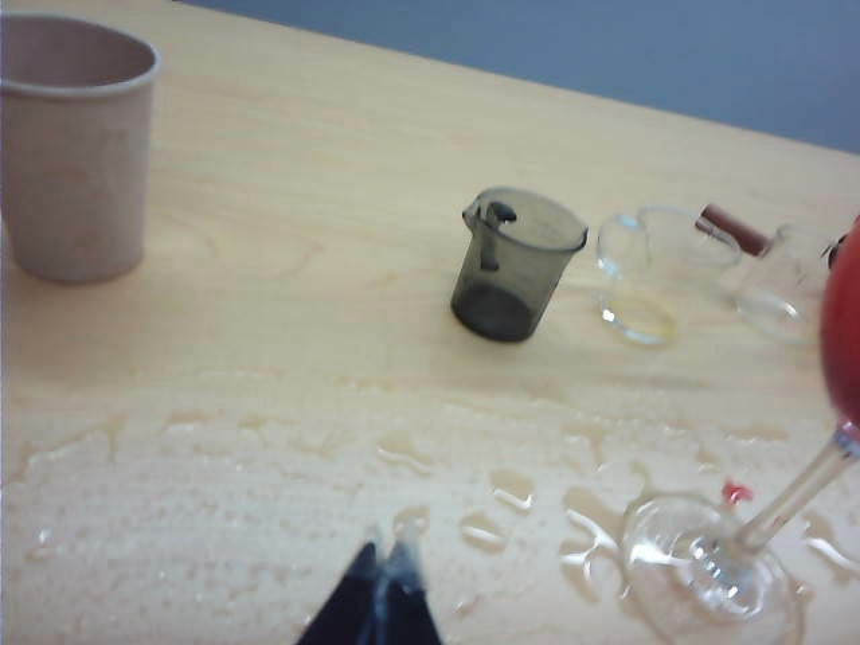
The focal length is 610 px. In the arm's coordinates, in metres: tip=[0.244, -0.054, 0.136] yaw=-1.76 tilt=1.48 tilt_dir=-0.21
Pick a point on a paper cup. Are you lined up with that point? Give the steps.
Paper cup: at (71, 147)
Going straight down, the gripper lands: below the image
Error right in the image ~ -0.130 m
Error up in the image ~ 0.167 m
Image right, in the arm's axes = (cos(yaw), sin(yaw)) = (cos(-1.76), sin(-1.76)) = (-0.188, -0.982)
Image up, in the arm's axes = (-sin(yaw), cos(yaw)) = (0.982, -0.188)
Move = error right * image right + error up * image up = -0.130 * (-0.188, -0.982) + 0.167 * (0.982, -0.188) = (0.188, 0.096) m
New position = tip + move = (0.244, -0.054) + (0.188, 0.096) = (0.432, 0.042) m
Length of the move = sqrt(0.188**2 + 0.096**2) = 0.211 m
Lined up (within 0.02 m)? 0.211 >= 0.02, so no
